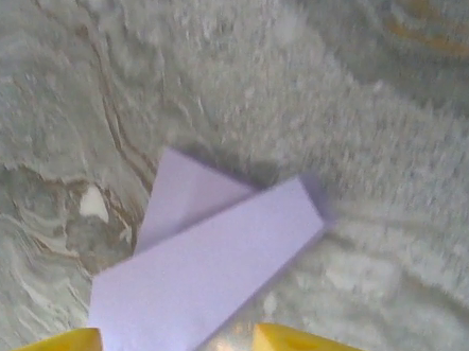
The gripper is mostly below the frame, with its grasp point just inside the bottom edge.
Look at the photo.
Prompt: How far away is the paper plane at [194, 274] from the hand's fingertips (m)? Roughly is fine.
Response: 0.08 meters

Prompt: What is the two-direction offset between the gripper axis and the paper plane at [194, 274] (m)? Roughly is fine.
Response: right by 0.01 meters / down by 0.04 meters

